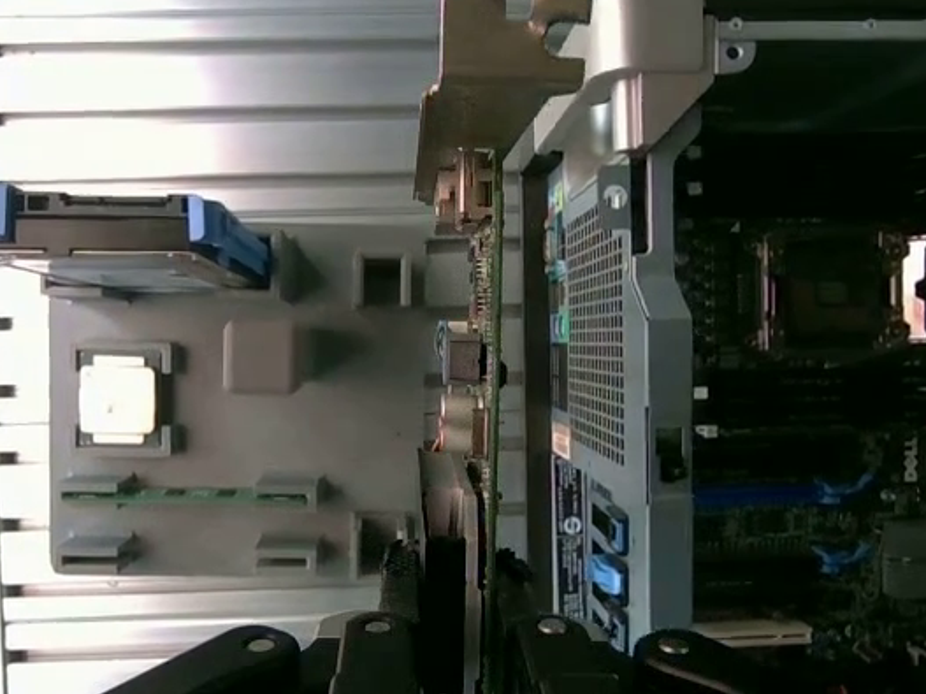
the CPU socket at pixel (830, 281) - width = 8 cm.
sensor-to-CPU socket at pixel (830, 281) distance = 40 cm.
